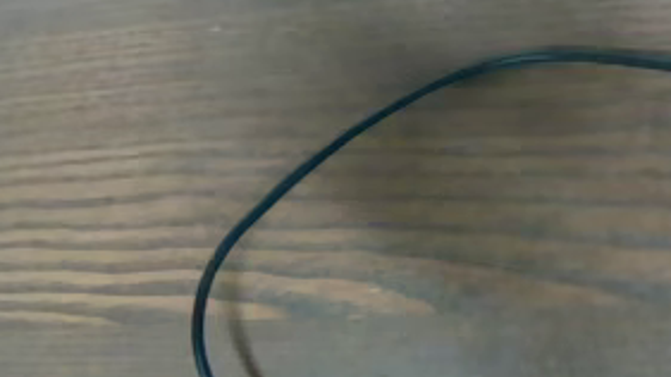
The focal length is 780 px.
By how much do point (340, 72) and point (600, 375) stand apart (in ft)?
0.54

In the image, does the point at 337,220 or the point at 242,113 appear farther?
the point at 242,113

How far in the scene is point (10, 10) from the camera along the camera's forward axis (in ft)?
1.30

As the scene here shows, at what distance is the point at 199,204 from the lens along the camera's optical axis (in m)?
0.34

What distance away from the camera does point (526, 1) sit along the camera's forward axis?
13.12 inches

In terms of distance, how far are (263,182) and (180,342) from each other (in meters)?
0.07

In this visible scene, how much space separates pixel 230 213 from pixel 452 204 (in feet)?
0.31

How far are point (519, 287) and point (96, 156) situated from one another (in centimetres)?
19.8

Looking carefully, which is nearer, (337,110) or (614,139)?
(614,139)

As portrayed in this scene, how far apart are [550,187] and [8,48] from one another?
0.27 metres

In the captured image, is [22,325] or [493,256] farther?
[22,325]

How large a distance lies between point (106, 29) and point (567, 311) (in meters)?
0.25

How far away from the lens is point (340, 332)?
0.31 meters

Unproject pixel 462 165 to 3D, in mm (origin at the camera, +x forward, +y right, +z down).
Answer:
(319, 53, -10)

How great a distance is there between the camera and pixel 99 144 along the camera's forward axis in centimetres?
36.2

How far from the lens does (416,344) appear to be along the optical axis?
0.30 m

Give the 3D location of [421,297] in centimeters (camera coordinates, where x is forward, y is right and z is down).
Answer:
(30.8, 3.4, 4.3)

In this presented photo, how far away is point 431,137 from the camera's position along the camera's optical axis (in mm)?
326

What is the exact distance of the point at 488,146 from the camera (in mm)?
319

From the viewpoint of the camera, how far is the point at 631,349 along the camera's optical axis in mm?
285

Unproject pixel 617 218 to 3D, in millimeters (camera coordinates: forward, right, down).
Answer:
(299, 110, 12)
